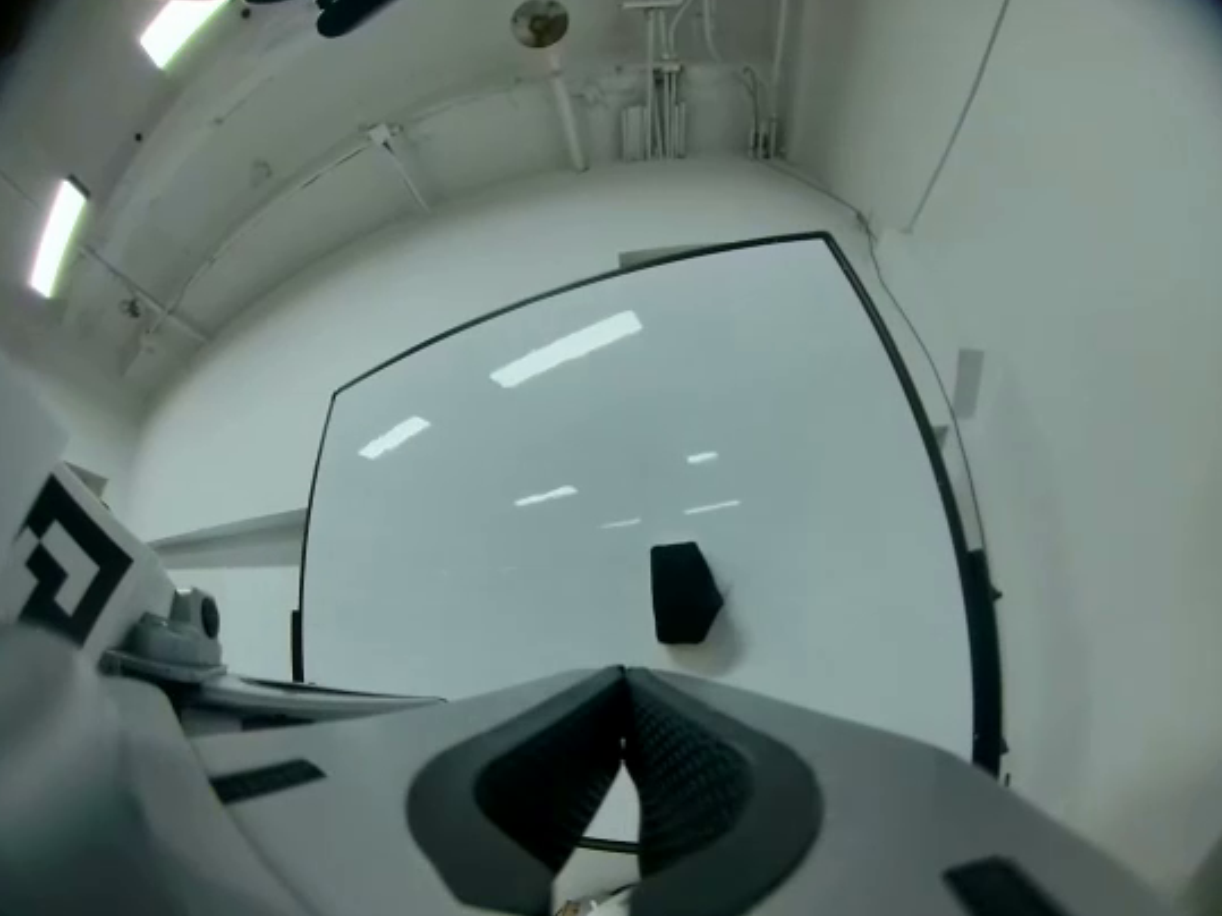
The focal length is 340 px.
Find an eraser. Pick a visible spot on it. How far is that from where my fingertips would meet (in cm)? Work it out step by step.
Where the fingertips would meet: at (608, 659), depth ≈ 10.7 cm
Eraser: at (683, 595), depth ≈ 35.2 cm
Ahead = object depth - fingertip depth = 35.2 - 10.7 = 24.5 cm
Right of the fingertips ≈ 6.4 cm
Down from the fingertips ≈ 4.9 cm
Total distance = √(ahead² + right² + down²) = √(24.5² + 6.4² + 4.9²) = 25.8 cm
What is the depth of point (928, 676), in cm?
29.1
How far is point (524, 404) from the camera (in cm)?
51.3
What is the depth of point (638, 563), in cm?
40.7
